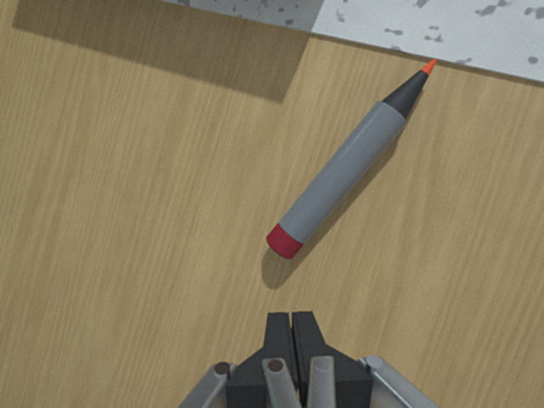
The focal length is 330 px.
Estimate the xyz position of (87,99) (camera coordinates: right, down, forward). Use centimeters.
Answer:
(-11.6, -6.5, 20.8)

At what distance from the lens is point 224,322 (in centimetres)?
17.6

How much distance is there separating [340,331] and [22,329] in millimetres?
211

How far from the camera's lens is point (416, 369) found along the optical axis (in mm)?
147

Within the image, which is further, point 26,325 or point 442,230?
point 26,325

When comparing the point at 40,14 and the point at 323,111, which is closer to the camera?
the point at 323,111

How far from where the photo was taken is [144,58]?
19.5 centimetres

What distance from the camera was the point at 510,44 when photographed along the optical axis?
13.7cm

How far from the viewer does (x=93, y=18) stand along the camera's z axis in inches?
8.18

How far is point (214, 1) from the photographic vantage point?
18.0 centimetres

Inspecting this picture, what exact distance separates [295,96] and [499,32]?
90 millimetres

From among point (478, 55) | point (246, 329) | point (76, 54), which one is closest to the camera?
point (478, 55)

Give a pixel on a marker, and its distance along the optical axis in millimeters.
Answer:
[347, 167], 142 millimeters

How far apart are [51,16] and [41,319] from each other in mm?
199

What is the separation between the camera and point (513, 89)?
0.14 metres

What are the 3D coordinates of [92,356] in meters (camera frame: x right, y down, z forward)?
(-0.110, 0.094, 0.203)

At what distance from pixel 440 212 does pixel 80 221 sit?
0.20 m

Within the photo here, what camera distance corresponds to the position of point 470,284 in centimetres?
14.1
